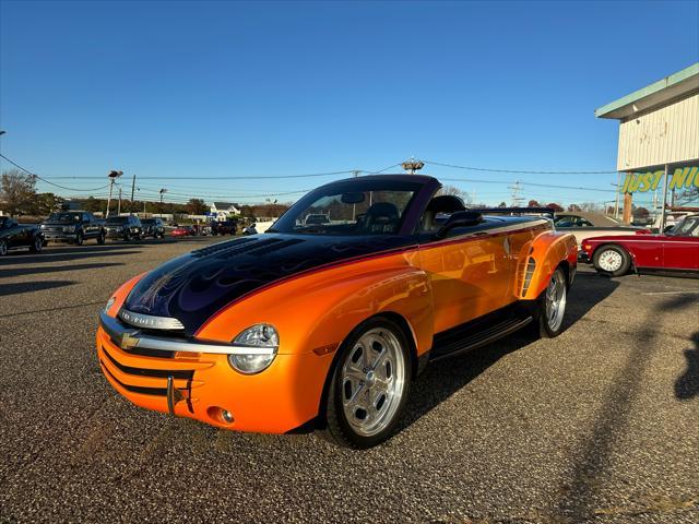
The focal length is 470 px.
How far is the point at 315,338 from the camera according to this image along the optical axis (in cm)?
229

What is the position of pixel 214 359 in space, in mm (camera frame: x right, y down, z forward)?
(-642, 465, 2248)

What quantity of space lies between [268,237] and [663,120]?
27.4 m

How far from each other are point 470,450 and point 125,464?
1.89 m

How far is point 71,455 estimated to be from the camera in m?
2.59

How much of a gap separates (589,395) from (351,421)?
201cm

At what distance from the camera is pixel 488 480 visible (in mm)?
2387

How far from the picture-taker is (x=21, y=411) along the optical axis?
316 centimetres

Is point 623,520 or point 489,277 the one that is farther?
point 489,277

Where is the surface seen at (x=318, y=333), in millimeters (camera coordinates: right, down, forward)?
(-152, 349, 2309)

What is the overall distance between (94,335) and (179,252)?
14.7 meters

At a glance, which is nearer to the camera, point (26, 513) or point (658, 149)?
point (26, 513)

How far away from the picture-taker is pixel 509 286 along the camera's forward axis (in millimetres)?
4363

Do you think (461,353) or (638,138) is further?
(638,138)

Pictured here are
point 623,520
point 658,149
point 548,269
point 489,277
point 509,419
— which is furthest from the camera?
point 658,149

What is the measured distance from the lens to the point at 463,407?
3268 mm

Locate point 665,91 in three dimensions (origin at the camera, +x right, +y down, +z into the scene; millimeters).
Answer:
(15356, -8301, 22953)

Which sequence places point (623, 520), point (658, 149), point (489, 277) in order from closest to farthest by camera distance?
1. point (623, 520)
2. point (489, 277)
3. point (658, 149)

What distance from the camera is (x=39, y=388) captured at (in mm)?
3572

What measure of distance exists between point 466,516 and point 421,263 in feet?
5.24

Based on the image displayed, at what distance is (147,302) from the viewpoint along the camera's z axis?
269 cm

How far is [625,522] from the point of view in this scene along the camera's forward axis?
2.07 meters

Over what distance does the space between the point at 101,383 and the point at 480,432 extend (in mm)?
2831
